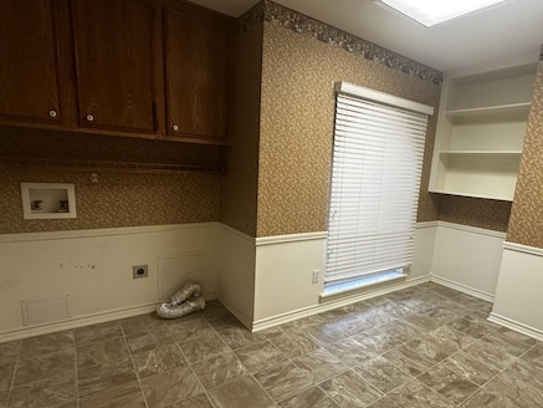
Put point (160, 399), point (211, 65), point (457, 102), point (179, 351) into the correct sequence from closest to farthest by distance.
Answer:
point (160, 399) < point (179, 351) < point (211, 65) < point (457, 102)

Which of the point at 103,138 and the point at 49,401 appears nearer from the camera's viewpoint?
the point at 49,401

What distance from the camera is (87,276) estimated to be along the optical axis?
2.55 meters

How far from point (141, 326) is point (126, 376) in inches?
24.4

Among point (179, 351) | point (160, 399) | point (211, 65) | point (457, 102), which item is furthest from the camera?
point (457, 102)

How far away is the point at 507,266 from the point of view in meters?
2.54

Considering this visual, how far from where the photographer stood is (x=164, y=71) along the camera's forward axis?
8.01ft

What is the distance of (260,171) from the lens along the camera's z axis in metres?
2.35

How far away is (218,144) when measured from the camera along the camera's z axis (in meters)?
2.80

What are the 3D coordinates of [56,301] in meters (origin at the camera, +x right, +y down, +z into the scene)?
(-1.58, 0.74, 2.46)

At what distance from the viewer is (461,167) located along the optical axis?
343 cm

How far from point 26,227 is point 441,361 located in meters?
3.08

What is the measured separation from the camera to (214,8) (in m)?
2.50

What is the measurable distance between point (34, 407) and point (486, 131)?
14.0ft

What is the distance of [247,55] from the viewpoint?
96.6 inches

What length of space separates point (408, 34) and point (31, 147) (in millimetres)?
2882

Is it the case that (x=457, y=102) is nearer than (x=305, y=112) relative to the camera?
No

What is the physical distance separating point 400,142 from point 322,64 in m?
1.18

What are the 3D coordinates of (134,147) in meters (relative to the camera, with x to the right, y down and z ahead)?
(-1.06, -0.43, 2.65)

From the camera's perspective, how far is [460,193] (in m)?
3.22

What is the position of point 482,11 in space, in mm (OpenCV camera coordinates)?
(1398, -1250, 2004)

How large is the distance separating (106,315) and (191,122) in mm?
1699

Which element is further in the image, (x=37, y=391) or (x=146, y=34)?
(x=146, y=34)
